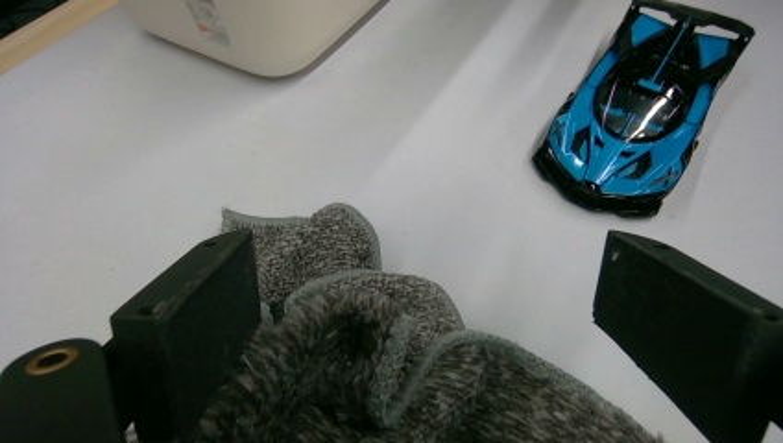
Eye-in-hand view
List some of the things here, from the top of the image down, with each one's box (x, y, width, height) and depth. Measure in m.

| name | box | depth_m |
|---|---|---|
| blue toy car | [534, 0, 219, 216] | 0.203 |
| beige plastic bin | [120, 0, 264, 78] | 0.244 |
| gray cloth | [222, 203, 158, 116] | 0.174 |

